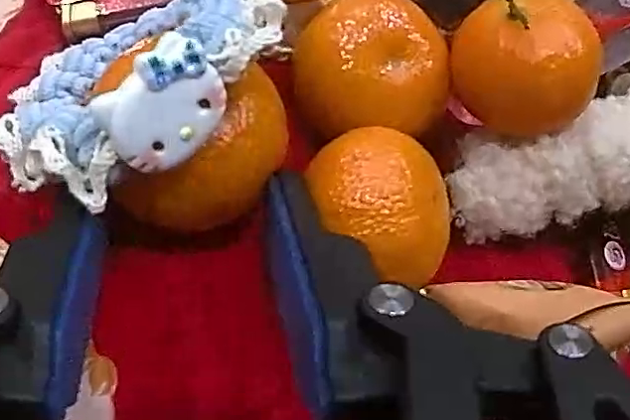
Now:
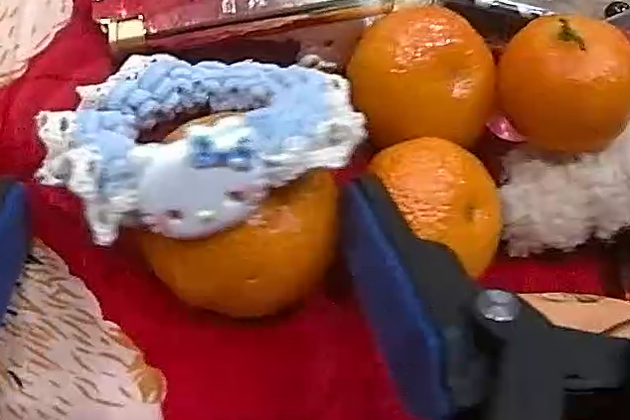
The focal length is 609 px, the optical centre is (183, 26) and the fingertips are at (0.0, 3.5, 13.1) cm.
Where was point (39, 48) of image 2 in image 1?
out of view
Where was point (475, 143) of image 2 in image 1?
[427, 128]
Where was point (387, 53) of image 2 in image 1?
[332, 37]
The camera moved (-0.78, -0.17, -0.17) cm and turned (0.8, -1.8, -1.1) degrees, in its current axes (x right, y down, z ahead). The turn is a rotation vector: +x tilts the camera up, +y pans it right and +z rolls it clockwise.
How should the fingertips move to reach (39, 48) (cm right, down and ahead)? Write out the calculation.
Same point in image 1: out of view, so can't triangulate
Estimated depth: about 15.6 cm
Right of the camera = (x - centre x) * depth / focal length = (39 - 183) * 15.6 / 609 = -3.7 cm
Down from the camera = (y - centre y) * depth / focal length = (48 - 26) * 15.6 / 609 = 0.6 cm
Offset = (right, down, depth) - fingertips = (-3.7, 0.6, 15.6) - (0.0, 3.5, 13.1) = (-3.7, -2.9, 2.5) cm
Between the fingers? no
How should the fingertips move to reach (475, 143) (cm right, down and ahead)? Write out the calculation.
Same point in image 1: (427, 128)
Lens distortion: too large to triangulate
Estimated depth: about 13.9 cm
Right of the camera: about 7.4 cm
Down from the camera: about 3.0 cm
Offset = (right, down, depth) - fingertips = (7.4, 3.0, 13.9) - (0.0, 3.5, 13.1) = (7.4, -0.5, 0.8) cm
Between the fingers? no
